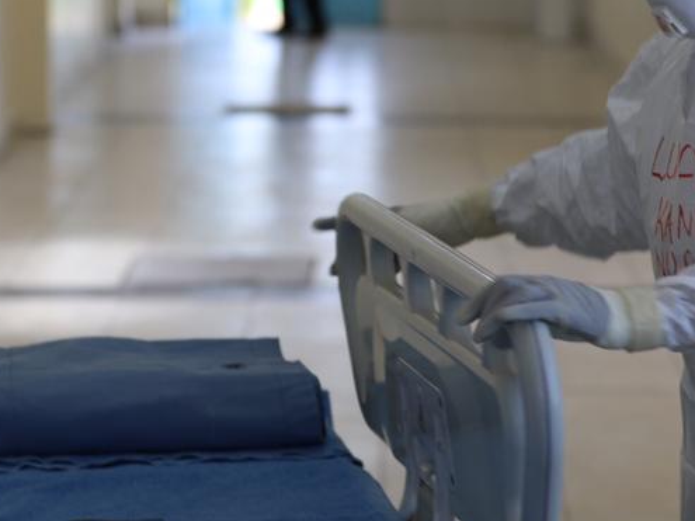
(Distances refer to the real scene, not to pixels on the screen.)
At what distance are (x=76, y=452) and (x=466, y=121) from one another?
708 cm

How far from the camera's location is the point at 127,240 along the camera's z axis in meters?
7.08

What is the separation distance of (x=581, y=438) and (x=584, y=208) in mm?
2102

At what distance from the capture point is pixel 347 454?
274 centimetres

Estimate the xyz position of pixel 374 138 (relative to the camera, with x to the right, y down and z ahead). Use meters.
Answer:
(0.11, -0.51, 9.17)

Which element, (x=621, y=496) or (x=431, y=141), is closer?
(x=621, y=496)

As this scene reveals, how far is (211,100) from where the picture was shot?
34.2 ft

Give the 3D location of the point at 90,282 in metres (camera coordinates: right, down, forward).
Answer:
(-0.75, 0.07, 6.45)

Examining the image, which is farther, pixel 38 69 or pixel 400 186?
pixel 38 69

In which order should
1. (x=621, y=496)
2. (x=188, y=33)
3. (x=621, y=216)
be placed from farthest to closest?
(x=188, y=33)
(x=621, y=496)
(x=621, y=216)

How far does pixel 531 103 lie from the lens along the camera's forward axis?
10.4 meters

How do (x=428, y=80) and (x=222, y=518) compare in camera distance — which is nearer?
(x=222, y=518)

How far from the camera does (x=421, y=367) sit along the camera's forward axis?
2.51m

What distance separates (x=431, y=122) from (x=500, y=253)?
2901mm

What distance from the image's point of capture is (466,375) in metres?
2.34

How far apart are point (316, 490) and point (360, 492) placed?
0.18 feet

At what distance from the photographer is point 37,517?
8.21ft

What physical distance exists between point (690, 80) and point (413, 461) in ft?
1.84

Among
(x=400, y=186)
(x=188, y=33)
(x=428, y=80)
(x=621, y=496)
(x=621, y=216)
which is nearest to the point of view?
(x=621, y=216)

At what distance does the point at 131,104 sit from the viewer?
10.3m

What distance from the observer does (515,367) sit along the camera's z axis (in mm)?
2136

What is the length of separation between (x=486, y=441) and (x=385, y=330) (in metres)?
0.39

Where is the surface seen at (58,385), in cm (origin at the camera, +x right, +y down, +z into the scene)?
(-36, 16, 274)
